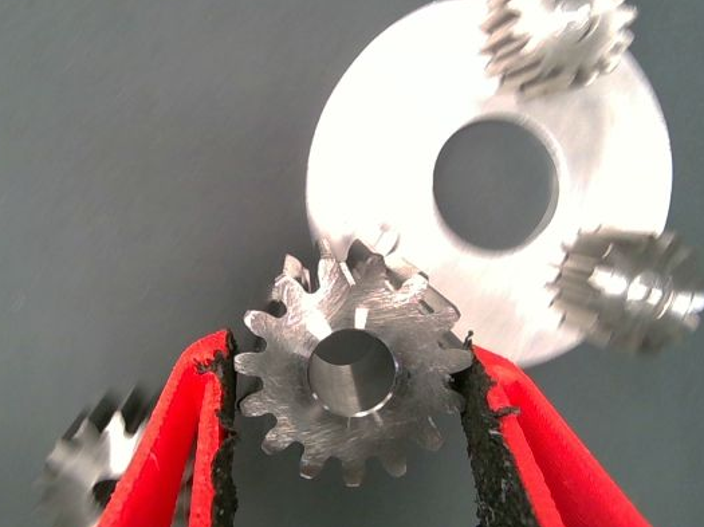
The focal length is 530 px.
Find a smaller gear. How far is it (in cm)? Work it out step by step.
Location: (352, 373)
Opposite edges: (251, 311), (432, 415)
Apparent size = √((432 - 251)² + (415 - 311)²) = 209 px
True size ≈ 3.6 cm
Depth = focal length × true size / apparent size = 530 × 3.6 / 209 = 9.1 cm
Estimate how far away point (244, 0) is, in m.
0.187
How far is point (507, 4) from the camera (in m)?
0.167
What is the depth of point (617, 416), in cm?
21.6
